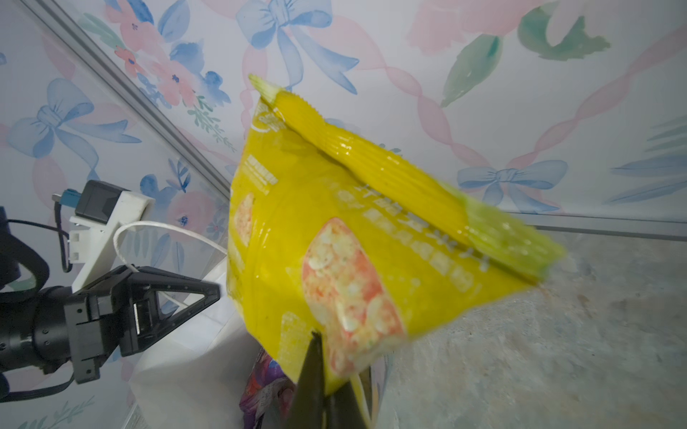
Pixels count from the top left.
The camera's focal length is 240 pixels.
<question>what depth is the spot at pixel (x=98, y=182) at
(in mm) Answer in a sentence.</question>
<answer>Relative to the camera, the spot at pixel (x=98, y=182) sits at a depth of 211mm.</answer>
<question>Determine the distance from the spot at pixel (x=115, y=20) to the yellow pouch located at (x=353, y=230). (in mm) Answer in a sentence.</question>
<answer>The actual distance between the spot at pixel (x=115, y=20) and the yellow pouch located at (x=353, y=230) is close to 574mm.</answer>
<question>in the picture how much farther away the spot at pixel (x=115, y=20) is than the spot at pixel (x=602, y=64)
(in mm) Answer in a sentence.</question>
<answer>With the spot at pixel (x=602, y=64) set to zero depth, the spot at pixel (x=115, y=20) sits at 145mm.</answer>
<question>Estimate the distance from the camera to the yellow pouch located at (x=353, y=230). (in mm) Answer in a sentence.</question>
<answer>The photo places the yellow pouch located at (x=353, y=230) at a depth of 73mm.</answer>
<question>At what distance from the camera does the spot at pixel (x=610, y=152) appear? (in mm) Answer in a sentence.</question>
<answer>The range from the camera to the spot at pixel (x=610, y=152) is 318mm.</answer>
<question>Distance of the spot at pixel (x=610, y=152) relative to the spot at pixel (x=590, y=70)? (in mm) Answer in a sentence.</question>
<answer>The segment joining the spot at pixel (x=590, y=70) and the spot at pixel (x=610, y=152) has a length of 126mm.</answer>
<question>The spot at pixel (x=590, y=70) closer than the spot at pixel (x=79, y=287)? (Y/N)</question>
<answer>N</answer>
